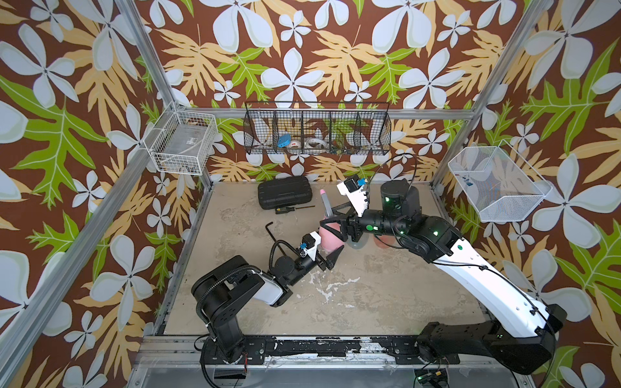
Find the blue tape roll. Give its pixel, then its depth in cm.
(284, 141), 96.6 cm
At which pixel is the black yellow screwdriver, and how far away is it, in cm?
(280, 210), 109.5 cm
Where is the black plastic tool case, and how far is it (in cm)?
(291, 190), 112.9 cm
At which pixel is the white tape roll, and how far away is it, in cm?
(314, 144), 100.5 cm
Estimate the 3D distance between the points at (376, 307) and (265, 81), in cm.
91.9
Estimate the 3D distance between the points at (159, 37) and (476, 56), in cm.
105.5
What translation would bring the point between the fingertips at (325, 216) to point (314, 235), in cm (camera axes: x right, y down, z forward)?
-2.9, 5.6, 6.7
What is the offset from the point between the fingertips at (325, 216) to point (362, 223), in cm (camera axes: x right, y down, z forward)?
7.9, 1.3, -7.7
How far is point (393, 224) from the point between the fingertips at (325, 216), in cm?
17.8
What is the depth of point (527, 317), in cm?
39.0
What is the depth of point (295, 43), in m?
0.78
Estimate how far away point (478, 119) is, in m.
0.96
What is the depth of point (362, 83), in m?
0.88
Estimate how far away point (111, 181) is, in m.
0.65
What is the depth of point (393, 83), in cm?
87.9
